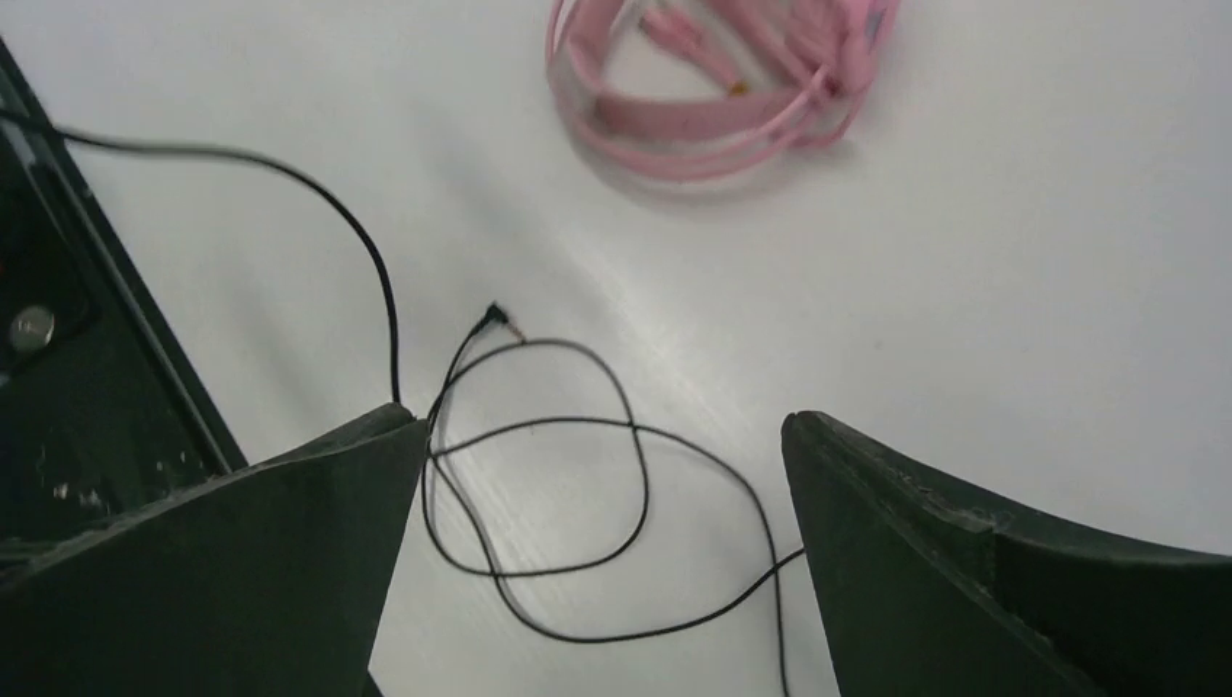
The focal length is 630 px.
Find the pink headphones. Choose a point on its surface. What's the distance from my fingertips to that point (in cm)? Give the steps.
Where the fingertips would meet: at (600, 422), depth ≈ 14.9 cm
Pink headphones: at (814, 39), depth ≈ 31.1 cm
Forward = object depth − fingertip depth = 31.1 − 14.9 = 16.2 cm
Right of the fingertips ≈ 10.4 cm
Down from the fingertips ≈ -17.1 cm
Total distance = √(forward² + right² + down²) = √(16.2² + 10.4² + (-17.1)²) = 25.7 cm
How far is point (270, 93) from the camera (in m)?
0.43
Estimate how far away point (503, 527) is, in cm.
33.8
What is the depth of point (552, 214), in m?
0.38
